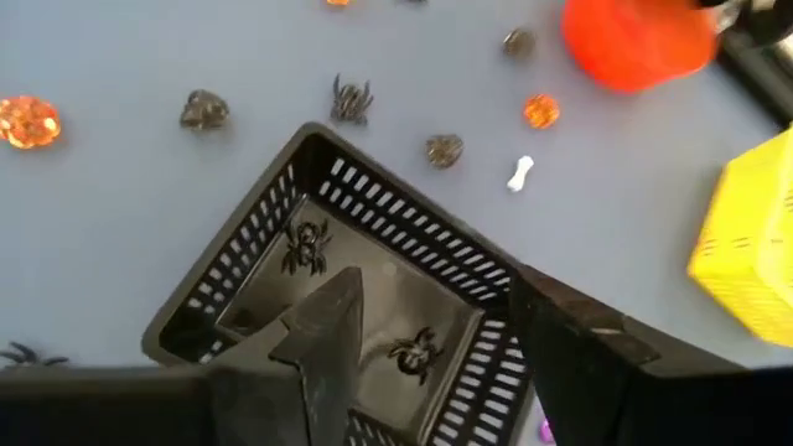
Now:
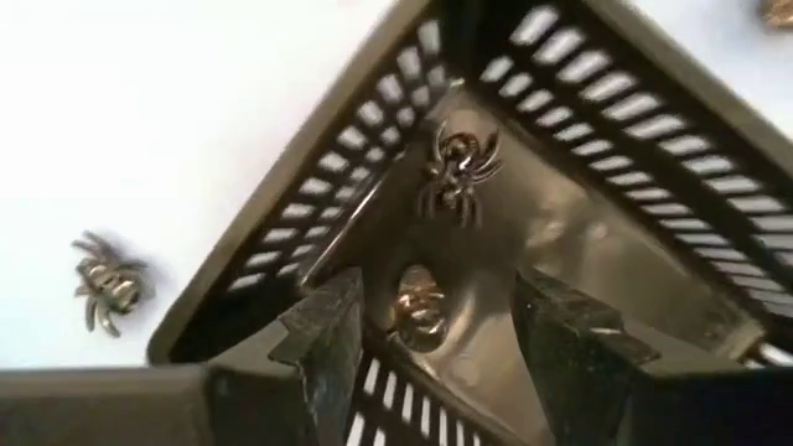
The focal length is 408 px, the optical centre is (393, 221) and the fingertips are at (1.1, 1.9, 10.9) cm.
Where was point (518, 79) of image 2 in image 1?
[336, 191]
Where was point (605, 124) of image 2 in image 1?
[379, 209]
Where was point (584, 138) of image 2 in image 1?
[374, 219]
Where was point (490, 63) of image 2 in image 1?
[322, 184]
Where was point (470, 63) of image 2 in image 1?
[309, 185]
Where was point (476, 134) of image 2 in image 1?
[316, 223]
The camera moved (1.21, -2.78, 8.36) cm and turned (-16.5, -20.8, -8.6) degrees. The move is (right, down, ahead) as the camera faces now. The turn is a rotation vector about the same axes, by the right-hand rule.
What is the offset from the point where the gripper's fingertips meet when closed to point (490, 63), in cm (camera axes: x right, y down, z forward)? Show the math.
In image 1: (322, 184)
Lens distortion: small
Without the rotation = (322, 184) rotated by (16.5, 20.8, 8.6) degrees = (489, 58)
Parallax in y = 58 - 63 = -5 px, too small to triangulate
Depth by eye ≈ 10.9 cm
Right of the camera = (x - centre x) × depth / focal length = (490 - 393) × 10.9 / 408 = 2.6 cm
Down from the camera = (y - centre y) × depth / focal length = (63 - 221) × 10.9 / 408 = -4.2 cm
Offset = (right, down, depth) - fingertips = (2.6, -4.2, 10.9) - (1.1, 1.9, 10.9) = (1.5, -6.1, 0.0) cm
Would closing now pinch that exact spot? no
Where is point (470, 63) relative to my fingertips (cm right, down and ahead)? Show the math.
In image 1: (309, 185)
Lens distortion: small
Without the rotation = (309, 185) rotated by (16.5, 20.8, 8.6) degrees = (475, 58)
Parallax in x = 475 - 470 = 5 px, too small to triangulate
Depth by eye ≈ 11.4 cm
Right of the camera = (x - centre x) × depth / focal length = (470 - 393) × 11.4 / 408 = 2.2 cm
Down from the camera = (y - centre y) × depth / focal length = (63 - 221) × 11.4 / 408 = -4.4 cm
Offset = (right, down, depth) - fingertips = (2.2, -4.4, 11.4) - (1.1, 1.9, 10.9) = (1.1, -6.3, 0.5) cm
Would closing now pinch that exact spot? no
